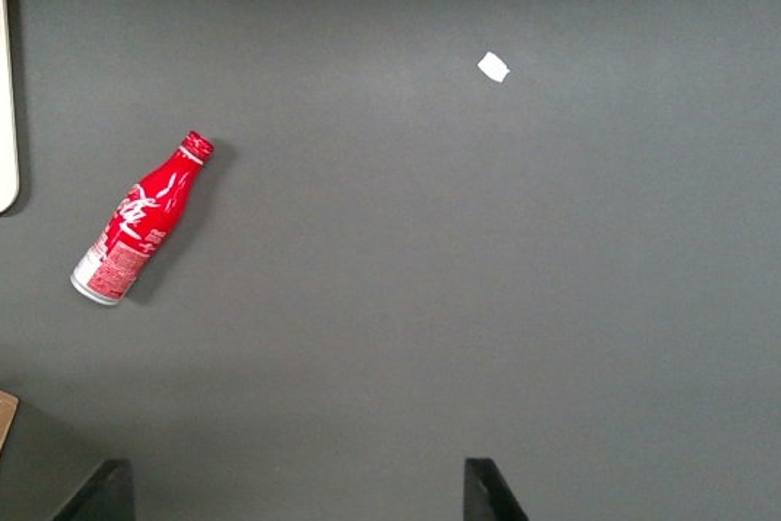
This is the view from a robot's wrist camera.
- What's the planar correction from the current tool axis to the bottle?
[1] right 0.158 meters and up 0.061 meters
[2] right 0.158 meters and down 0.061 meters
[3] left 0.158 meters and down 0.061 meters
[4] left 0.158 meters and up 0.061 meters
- 4
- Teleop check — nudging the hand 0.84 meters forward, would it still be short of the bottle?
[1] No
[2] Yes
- 1
